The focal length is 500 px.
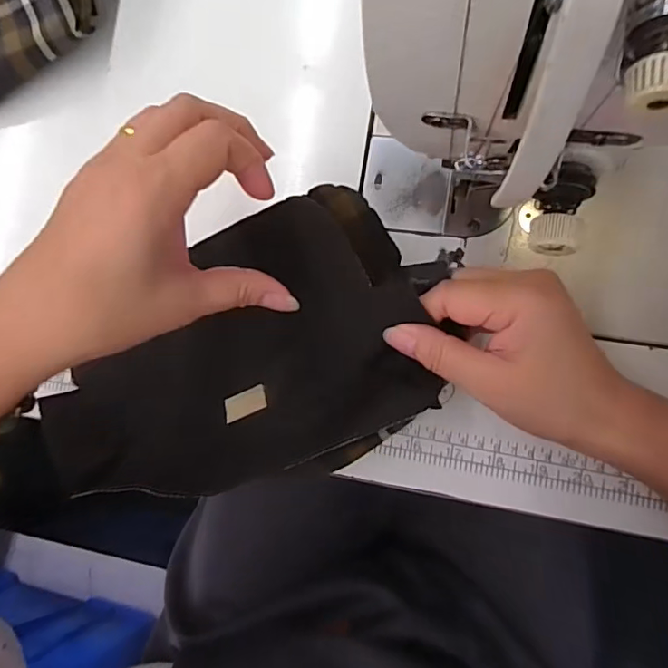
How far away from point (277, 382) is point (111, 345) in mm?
118

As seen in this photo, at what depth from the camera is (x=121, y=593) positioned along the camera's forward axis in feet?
2.331

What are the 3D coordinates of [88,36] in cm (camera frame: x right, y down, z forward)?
(-18.7, -22.6, 38.4)

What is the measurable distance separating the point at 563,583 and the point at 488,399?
0.321 m

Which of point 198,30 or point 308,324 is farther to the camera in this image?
point 198,30

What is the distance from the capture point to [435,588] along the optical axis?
42.3cm

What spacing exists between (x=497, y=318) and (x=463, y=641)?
0.276m

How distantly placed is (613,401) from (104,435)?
0.315m

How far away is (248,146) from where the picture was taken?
23.5 cm

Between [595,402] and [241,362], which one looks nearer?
[595,402]

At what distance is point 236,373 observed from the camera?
335mm

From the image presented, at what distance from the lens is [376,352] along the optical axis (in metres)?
0.295

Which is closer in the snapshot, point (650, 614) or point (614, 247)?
point (614, 247)

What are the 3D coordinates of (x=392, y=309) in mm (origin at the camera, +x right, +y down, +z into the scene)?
(33, -14, 285)

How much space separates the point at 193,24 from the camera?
1.283 ft

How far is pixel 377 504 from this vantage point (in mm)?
476

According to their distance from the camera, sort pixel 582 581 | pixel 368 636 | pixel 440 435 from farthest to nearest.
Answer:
1. pixel 582 581
2. pixel 368 636
3. pixel 440 435

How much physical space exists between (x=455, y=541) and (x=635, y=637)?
1.988 ft

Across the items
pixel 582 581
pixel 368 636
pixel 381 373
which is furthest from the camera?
pixel 582 581

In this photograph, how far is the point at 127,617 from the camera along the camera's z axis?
2.219ft

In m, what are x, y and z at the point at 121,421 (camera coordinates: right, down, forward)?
(-0.149, 0.061, 0.352)

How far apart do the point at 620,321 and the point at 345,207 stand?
0.609 ft

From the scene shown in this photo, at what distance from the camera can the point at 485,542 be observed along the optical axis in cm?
47.3
